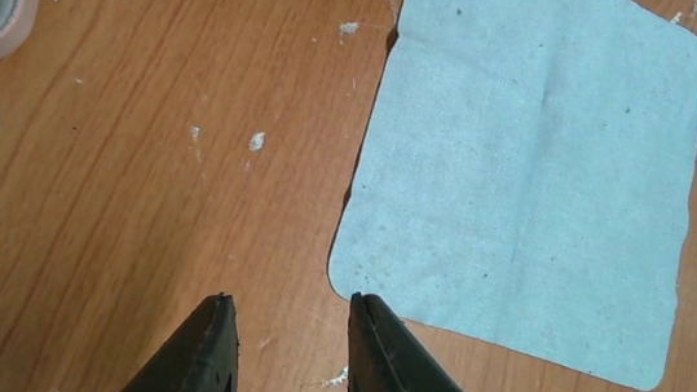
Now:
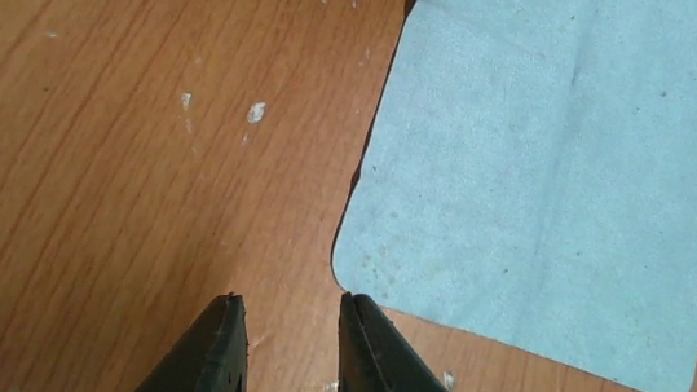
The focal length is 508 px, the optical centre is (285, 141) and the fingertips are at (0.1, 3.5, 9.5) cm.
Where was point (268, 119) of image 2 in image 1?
[267, 147]
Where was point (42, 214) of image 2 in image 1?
[74, 236]
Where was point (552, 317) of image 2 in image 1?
[530, 317]
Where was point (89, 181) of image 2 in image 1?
[114, 207]
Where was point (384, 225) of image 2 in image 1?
[373, 237]
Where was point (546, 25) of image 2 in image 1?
[517, 53]
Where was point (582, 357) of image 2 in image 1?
[558, 352]
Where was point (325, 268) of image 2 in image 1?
[321, 277]
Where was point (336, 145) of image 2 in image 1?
[329, 167]
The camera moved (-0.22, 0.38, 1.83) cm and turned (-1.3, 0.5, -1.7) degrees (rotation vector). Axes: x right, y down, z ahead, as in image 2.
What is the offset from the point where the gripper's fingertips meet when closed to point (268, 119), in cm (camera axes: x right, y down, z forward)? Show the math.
In image 1: (267, 147)
Lens distortion: small
Without the rotation = (267, 147) rotated by (1.3, -0.5, 1.7) degrees = (263, 135)
Parallax in y = 135 - 119 = 16 px
Pixels from centre = 135 - 141 = -6 px
Depth = (focal length × move down - pixels from centre × move ahead) / parallax = (508 × 0.38 - (-6) × 1.83) / 16 = (193.04 - (-10.98)) / 16 = 204.02 / 16 = 12.8 cm
Right of the camera = (x - centre x) × depth / focal length = (268 - 285) × 12.8 / 508 = -0.4 cm
Down from the camera = (y - centre y) × depth / focal length = (119 - 141) × 12.8 / 508 = -0.6 cm
From the fingertips = (right, down, depth) - fingertips = (-0.4, -0.6, 12.8) - (0.1, 3.5, 9.5) = (-0.5, -4.1, 3.3) cm
Between the fingers? no
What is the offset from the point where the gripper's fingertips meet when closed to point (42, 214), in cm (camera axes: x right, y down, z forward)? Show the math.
In image 1: (74, 236)
Lens distortion: small
Without the rotation = (74, 236) rotated by (1.3, -0.5, 1.7) degrees = (67, 218)
Parallax in x = 67 - 42 = 25 px
Pixels from centre = 67 - 285 = -218 px
Depth = (focal length × move right - pixels from centre × move ahead) / parallax = (508 × (-0.22) - (-218) × 1.83) / 25 = (-111.76 - (-398.94)) / 25 = 287.18 / 25 = 11.5 cm
Right of the camera = (x - centre x) × depth / focal length = (42 - 285) × 11.5 / 508 = -5.5 cm
Down from the camera = (y - centre y) × depth / focal length = (214 - 141) × 11.5 / 508 = 1.7 cm
From the fingertips = (right, down, depth) - fingertips = (-5.5, 1.7, 11.5) - (0.1, 3.5, 9.5) = (-5.6, -1.8, 2.0) cm
Between the fingers? no
